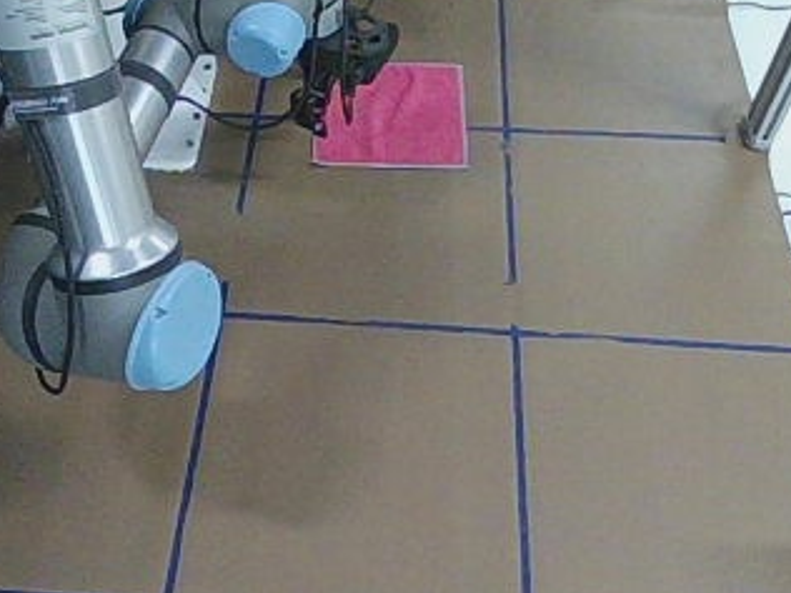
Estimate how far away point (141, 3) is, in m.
1.04
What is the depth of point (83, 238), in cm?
75.7
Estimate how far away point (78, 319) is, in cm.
78.9
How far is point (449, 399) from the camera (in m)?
1.18
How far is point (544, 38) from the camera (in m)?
1.61
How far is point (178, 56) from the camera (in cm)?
101.7
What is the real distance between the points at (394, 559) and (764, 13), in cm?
139.7
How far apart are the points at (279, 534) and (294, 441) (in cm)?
12.4
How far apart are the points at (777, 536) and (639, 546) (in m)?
0.16
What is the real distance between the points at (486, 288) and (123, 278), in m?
0.65
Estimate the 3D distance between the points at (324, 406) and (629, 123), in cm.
71.9
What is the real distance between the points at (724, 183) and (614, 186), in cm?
16.8
